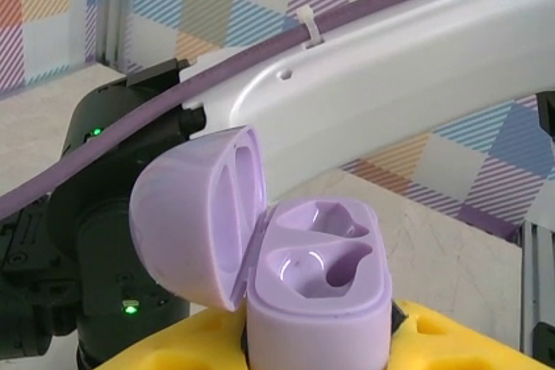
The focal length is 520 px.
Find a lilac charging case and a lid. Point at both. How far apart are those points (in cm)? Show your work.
Lilac charging case: at (303, 258), depth ≈ 7.8 cm
Lid: at (197, 204), depth ≈ 6.8 cm
Offset across the image ≈ 1.6 cm
Depth offset = 7.8 - 6.8 = 1.0 cm
Distance = √(offset across the image² + depth offset²) = √(1.6² + 1.0²) = 1.9 cm
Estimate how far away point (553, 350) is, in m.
0.541
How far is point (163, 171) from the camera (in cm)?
7.2
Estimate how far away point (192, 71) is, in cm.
22.1
